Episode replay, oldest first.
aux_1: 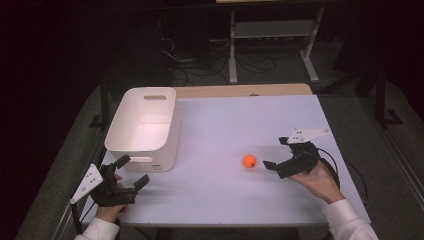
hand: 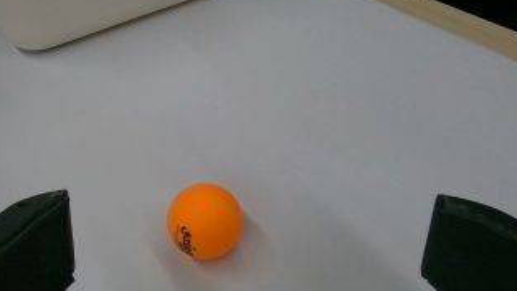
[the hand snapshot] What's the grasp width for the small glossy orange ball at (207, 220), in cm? 3.7
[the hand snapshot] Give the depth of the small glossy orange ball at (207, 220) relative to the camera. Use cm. 17.7
